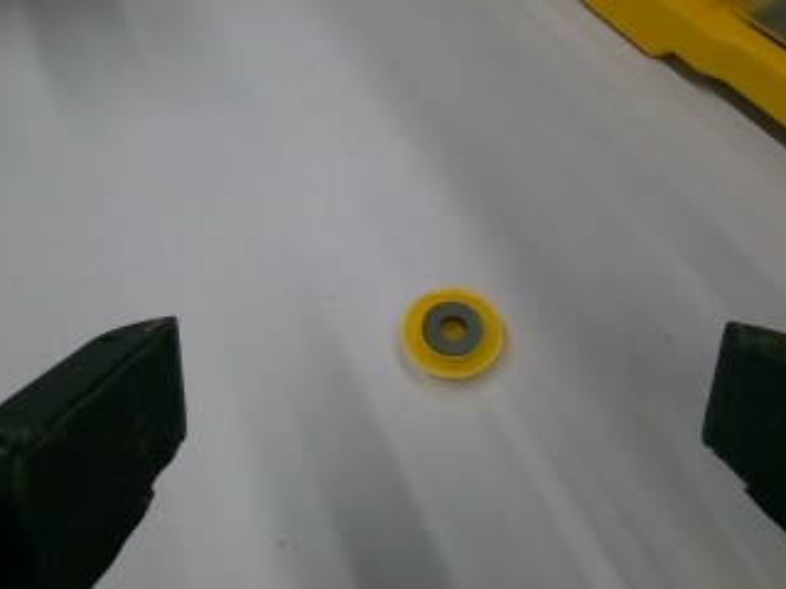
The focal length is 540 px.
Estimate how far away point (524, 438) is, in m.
0.147
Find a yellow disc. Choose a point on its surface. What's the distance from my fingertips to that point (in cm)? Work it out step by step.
Where the fingertips would meet: at (431, 325), depth ≈ 11.2 cm
Yellow disc: at (450, 366), depth ≈ 15.4 cm
Forward = object depth − fingertip depth = 15.4 − 11.2 = 4.2 cm
Right of the fingertips ≈ 0.9 cm
Down from the fingertips ≈ 1.4 cm
Straight-line distance = √(forward² + right² + down²) = √(4.2² + 0.9² + 1.4²) = 4.5 cm
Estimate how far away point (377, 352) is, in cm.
16.2
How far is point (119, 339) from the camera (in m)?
0.080
